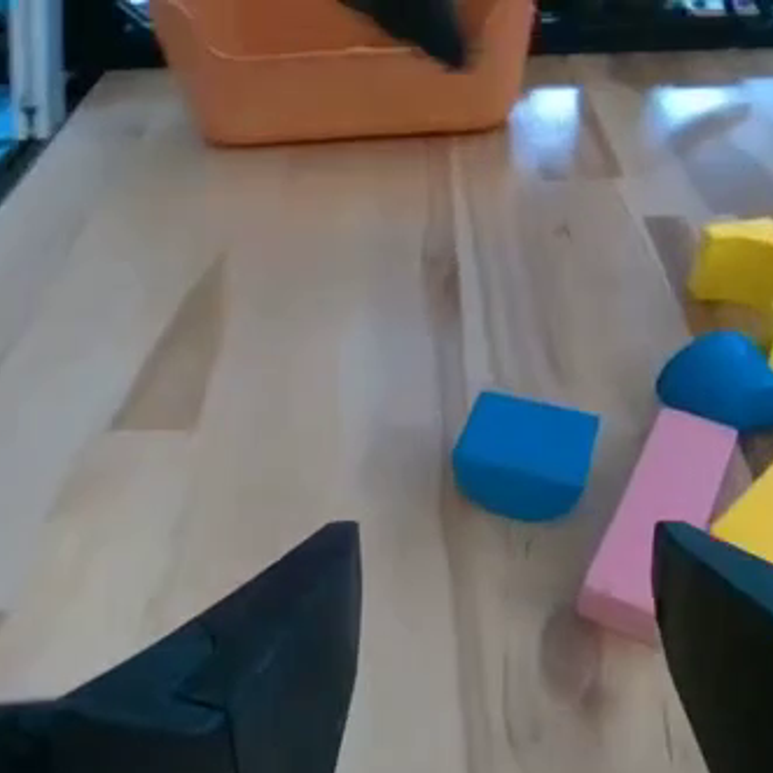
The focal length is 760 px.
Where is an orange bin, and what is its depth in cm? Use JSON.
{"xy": [344, 68], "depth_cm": 38.3}
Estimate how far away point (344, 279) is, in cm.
32.3
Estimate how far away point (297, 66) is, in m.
0.380
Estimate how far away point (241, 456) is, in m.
0.250
